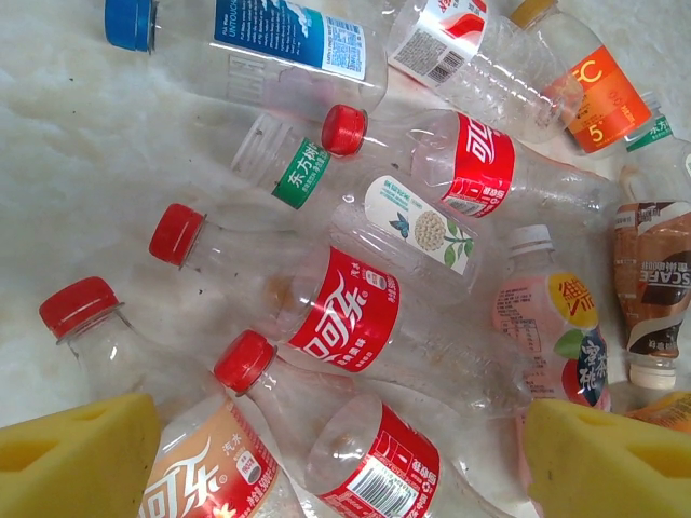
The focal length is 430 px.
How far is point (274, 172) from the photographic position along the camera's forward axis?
0.786ft

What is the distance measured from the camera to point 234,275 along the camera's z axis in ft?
0.729

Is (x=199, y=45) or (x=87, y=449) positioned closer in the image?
(x=87, y=449)

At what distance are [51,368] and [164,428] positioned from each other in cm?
7.8

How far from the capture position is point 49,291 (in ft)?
0.717

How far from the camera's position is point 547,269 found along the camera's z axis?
29.9 centimetres

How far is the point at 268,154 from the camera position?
237 millimetres

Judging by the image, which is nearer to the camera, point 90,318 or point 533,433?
point 533,433

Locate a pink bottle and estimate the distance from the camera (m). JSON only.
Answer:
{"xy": [551, 325], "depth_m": 0.279}

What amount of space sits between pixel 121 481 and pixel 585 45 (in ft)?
1.460

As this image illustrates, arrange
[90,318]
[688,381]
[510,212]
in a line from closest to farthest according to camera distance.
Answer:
[90,318] < [510,212] < [688,381]

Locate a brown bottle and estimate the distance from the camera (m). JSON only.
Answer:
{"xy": [653, 292], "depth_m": 0.362}

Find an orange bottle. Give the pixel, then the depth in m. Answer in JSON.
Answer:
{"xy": [588, 91], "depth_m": 0.365}

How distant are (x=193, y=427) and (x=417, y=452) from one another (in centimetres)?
11.5

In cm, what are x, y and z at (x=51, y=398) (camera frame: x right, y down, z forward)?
(-14.4, 6.8, 21.1)

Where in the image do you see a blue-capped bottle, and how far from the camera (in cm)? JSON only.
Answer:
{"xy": [271, 44], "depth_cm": 23.6}

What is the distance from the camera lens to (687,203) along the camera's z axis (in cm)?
36.1

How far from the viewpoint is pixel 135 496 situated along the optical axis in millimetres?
86

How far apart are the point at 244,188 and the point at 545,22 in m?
0.314

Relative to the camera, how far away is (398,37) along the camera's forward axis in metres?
0.303

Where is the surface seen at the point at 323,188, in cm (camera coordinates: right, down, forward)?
(-0.9, -4.2, 24.3)
